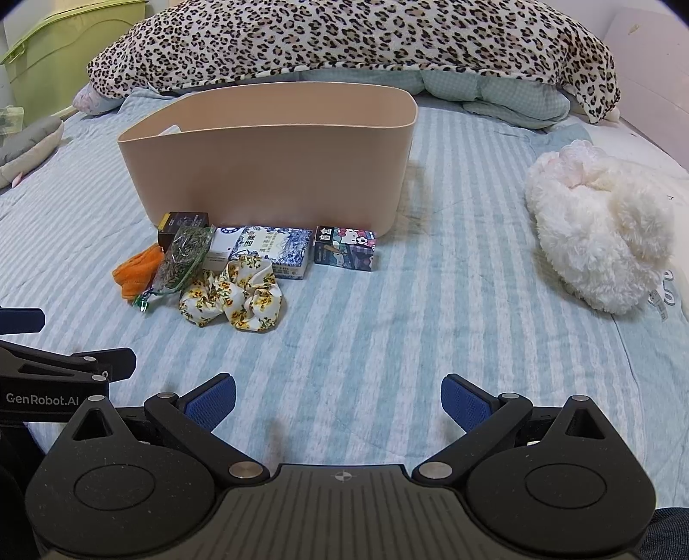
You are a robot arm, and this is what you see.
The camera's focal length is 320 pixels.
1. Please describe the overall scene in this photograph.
The photograph shows a bed viewed from behind a dark gripper, with part of another gripper visible at the left edge. A large beige bin stands on a blue and white striped sheet, with several small items gathered in front of it. A leopard-print covering lies behind the bin, and a fluffy white object rests on the right.
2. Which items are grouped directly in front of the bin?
Small boxes, an orange cloth-like item, a clear-wrapped dark green item and floral fabric.
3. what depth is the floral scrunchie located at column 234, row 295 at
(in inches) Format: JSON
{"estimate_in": 8.8}
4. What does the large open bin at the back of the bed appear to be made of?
The bin appears to be made of smooth, opaque plastic.
